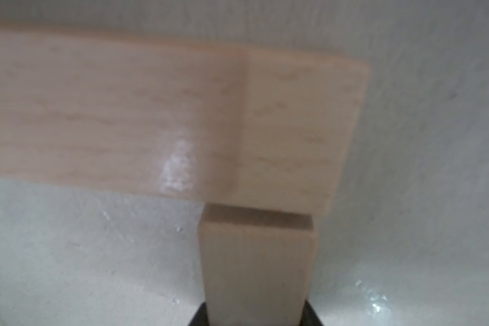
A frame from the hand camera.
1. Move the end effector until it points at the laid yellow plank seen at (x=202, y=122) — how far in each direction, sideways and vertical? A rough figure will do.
1 centimeter to the left and 8 centimeters up should do it.
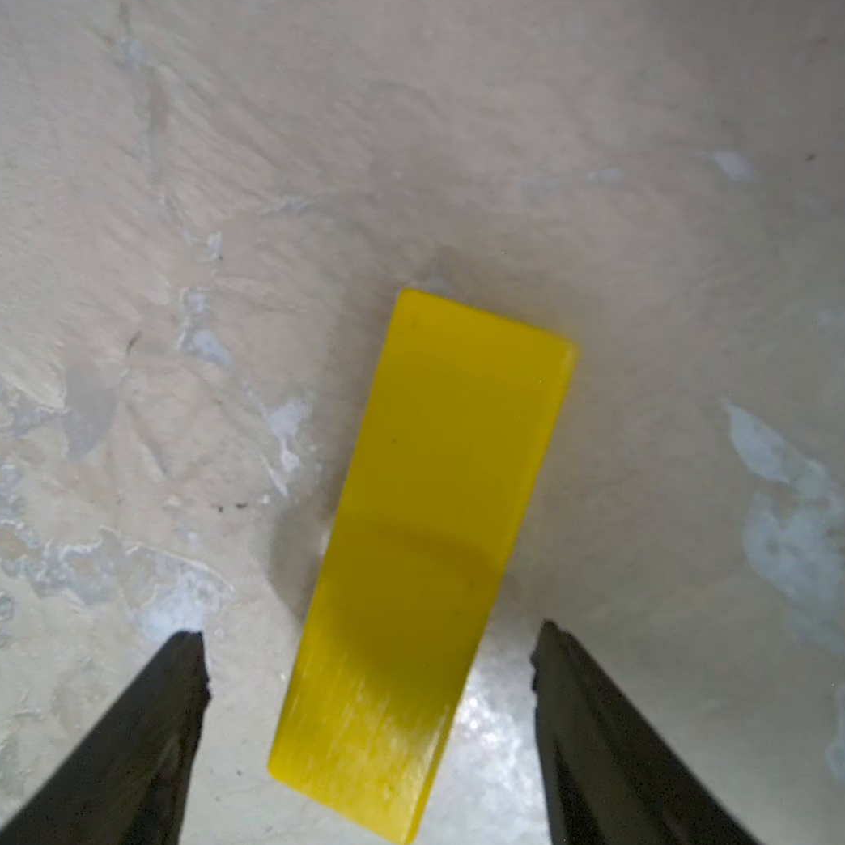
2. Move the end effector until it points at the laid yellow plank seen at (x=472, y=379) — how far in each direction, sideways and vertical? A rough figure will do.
2 centimeters to the right and 5 centimeters up should do it.
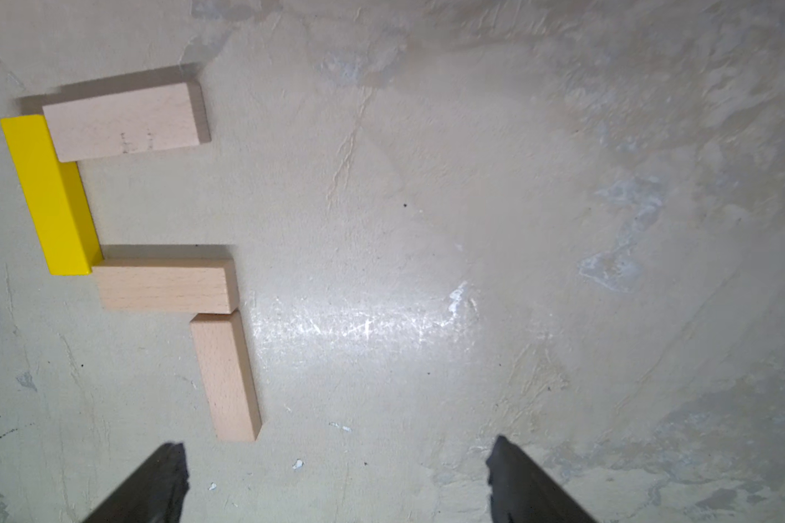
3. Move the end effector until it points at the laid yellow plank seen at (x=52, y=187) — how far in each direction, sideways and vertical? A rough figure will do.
17 centimeters to the left and 3 centimeters up should do it.
